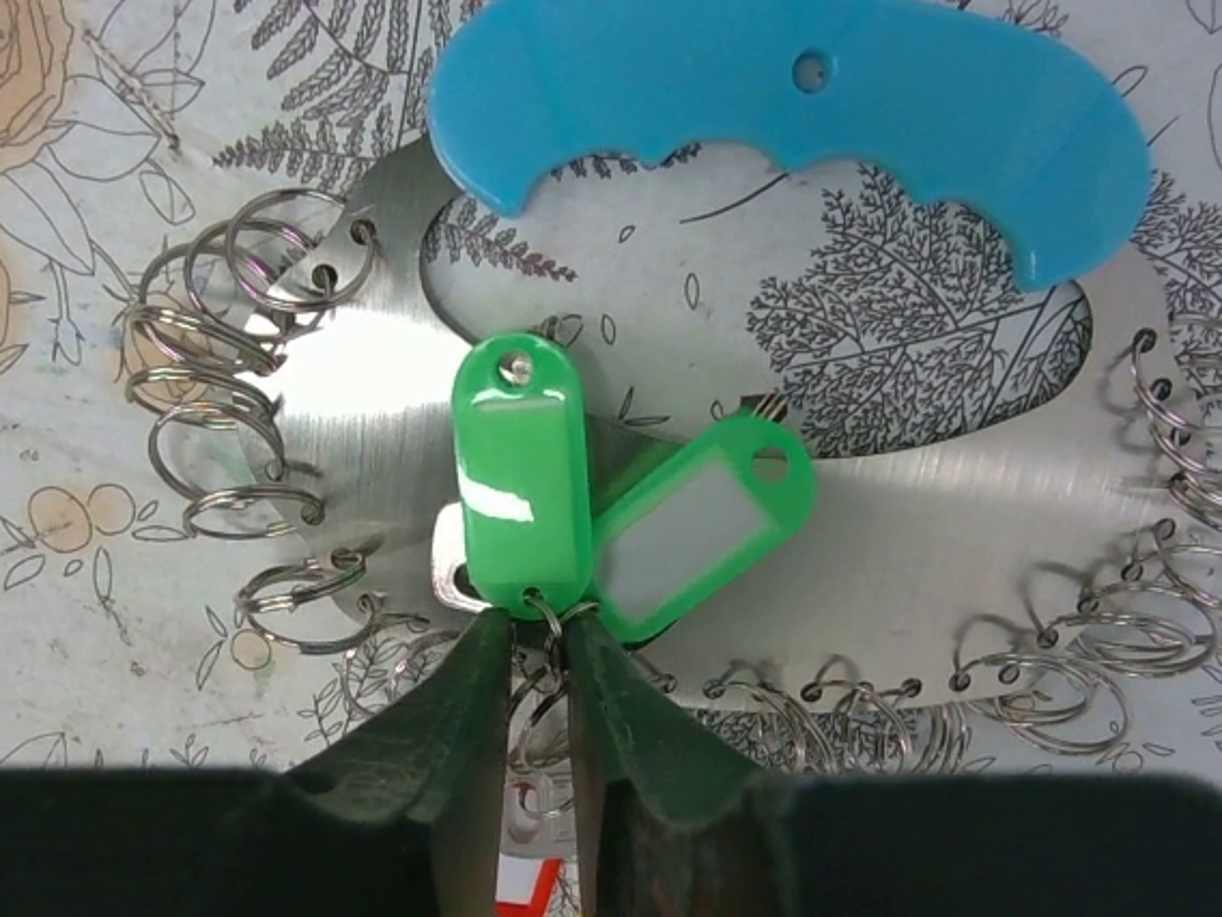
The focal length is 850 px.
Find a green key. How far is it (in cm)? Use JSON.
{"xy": [517, 392], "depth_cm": 13.6}
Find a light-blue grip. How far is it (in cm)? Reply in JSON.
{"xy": [971, 106], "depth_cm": 13.1}
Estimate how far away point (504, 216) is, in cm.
13.7
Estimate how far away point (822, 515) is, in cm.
15.6
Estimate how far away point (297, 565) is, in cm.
15.8
